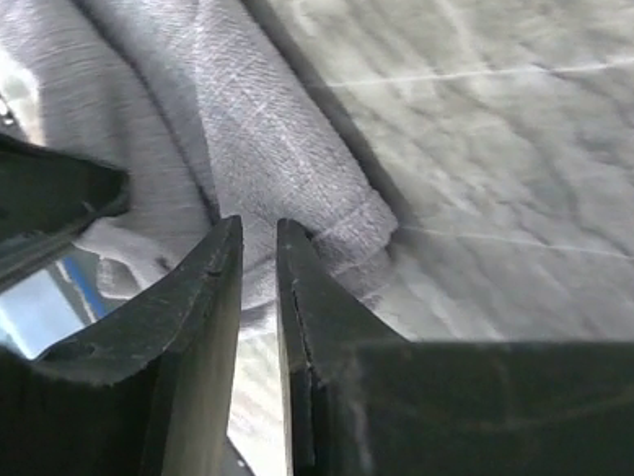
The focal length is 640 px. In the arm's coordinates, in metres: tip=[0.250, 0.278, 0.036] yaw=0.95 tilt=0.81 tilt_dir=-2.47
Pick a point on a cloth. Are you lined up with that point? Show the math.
Cloth: at (116, 28)
Where the gripper would land if lowered straight down: (274, 223)
Error right in the image ≈ -0.063 m
Error up in the image ≈ 0.028 m
Image right, in the arm's axes = (cos(yaw), sin(yaw)) = (cos(0.95), sin(0.95)) = (0.582, 0.813)
Image up, in the arm's axes = (-sin(yaw), cos(yaw)) = (-0.813, 0.582)
Move = error right * image right + error up * image up = -0.063 * (0.582, 0.813) + 0.028 * (-0.813, 0.582) = (-0.059, -0.035) m
New position = tip + move = (0.250, 0.278) + (-0.059, -0.035) = (0.191, 0.243) m
Length of the move = sqrt((-0.059)^2 + (-0.035)^2) = 0.069 m
Lined up (within 0.02 m)? 0.069 >= 0.02, so no
